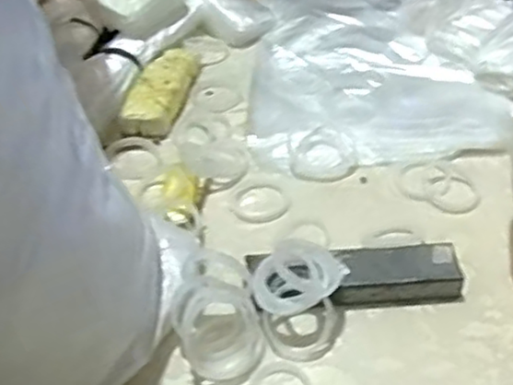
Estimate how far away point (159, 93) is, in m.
0.838
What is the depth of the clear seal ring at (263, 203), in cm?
71.0
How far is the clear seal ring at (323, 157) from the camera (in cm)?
75.6
